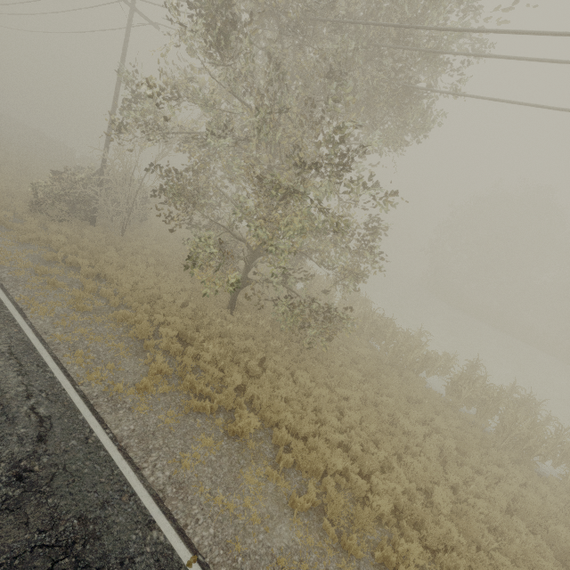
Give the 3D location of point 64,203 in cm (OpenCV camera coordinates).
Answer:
(-1282, -474, 1658)

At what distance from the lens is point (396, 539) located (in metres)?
6.59

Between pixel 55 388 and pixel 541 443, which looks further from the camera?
pixel 541 443

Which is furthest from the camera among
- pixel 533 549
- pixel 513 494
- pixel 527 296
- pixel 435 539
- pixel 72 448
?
pixel 527 296

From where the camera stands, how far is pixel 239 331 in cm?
1305

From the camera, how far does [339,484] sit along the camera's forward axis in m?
7.65

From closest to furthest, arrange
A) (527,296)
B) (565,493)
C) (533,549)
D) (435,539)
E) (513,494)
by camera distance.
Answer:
1. (435,539)
2. (533,549)
3. (513,494)
4. (565,493)
5. (527,296)

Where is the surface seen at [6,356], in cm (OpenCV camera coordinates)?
(-722, 186, 739)

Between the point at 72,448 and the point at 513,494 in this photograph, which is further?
the point at 513,494

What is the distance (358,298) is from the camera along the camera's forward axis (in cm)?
1977

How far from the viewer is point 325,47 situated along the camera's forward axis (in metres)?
7.92

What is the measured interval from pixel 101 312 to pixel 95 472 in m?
6.46

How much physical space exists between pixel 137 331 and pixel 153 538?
627 cm

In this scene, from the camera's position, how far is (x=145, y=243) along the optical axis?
1844 centimetres

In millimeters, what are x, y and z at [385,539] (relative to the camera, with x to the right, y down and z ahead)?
(2219, 5632, 6312)

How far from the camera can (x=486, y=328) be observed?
30828mm

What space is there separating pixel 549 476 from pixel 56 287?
19.7 metres

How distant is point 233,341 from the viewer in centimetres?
1170

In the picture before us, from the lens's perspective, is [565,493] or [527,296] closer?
[565,493]

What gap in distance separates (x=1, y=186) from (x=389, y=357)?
25.5m
